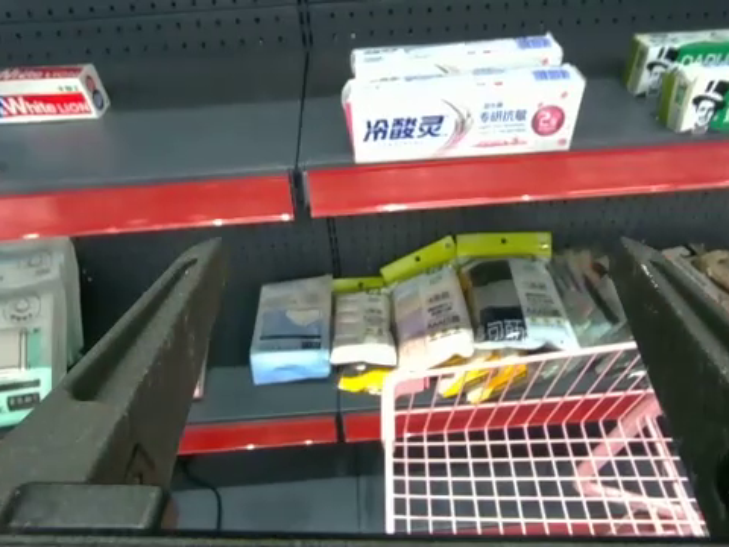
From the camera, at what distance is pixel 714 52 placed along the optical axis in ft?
1.573

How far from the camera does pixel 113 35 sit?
0.637 metres

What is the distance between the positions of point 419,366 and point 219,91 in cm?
45.2

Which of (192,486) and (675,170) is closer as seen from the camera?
(675,170)

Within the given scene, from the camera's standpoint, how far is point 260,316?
32.02 inches

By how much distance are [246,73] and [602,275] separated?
0.648 metres

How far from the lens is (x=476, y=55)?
446 millimetres

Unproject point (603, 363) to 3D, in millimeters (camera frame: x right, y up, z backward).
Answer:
(355, -134, -739)

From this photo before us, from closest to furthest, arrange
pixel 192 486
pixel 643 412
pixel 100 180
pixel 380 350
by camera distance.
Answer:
1. pixel 100 180
2. pixel 643 412
3. pixel 380 350
4. pixel 192 486

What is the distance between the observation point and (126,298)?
0.939m

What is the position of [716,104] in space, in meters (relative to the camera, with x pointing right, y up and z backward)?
(0.302, 0.146, -0.424)

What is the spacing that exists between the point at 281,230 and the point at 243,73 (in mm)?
304

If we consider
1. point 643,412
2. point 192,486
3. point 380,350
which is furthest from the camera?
point 192,486

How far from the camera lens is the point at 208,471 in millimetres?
1085

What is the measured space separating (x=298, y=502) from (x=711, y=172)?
3.061ft

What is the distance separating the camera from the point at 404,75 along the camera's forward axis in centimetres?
44.2

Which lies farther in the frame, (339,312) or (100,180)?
(339,312)

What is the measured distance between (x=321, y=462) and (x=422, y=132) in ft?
2.863

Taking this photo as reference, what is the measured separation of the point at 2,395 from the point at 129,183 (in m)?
0.516

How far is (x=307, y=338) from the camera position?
2.559 ft

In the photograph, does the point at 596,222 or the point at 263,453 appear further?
the point at 263,453

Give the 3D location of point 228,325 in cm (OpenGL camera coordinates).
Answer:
(-22.9, -8.9, -86.9)

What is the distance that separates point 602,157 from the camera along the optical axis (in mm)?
430
